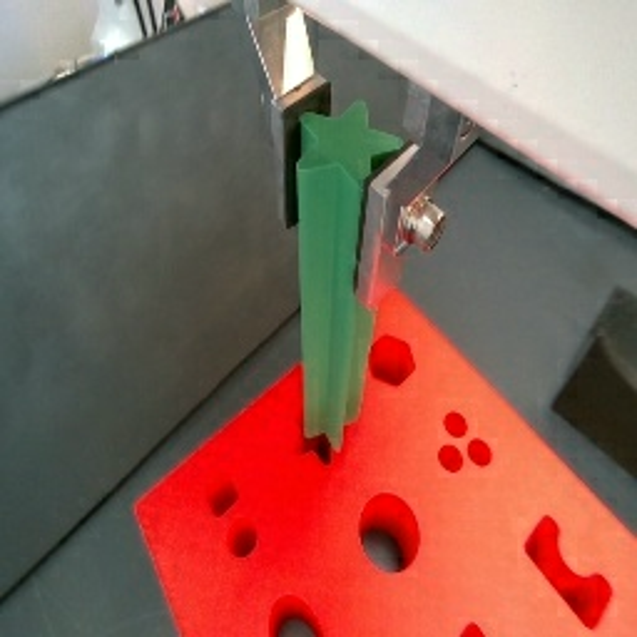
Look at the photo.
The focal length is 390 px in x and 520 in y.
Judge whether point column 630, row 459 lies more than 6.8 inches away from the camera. yes
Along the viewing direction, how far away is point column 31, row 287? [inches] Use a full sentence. In camera coordinates, point column 31, row 287 has a depth of 10.5 inches.
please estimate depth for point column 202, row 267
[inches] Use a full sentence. Looking through the camera, point column 202, row 267 is about 13.0 inches away.
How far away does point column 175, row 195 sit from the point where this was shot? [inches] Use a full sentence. The distance from the camera to point column 175, row 195 is 12.5 inches.
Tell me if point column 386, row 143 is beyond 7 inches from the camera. no
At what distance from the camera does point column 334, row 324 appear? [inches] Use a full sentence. The estimated depth of point column 334, row 324 from the camera is 6.3 inches.
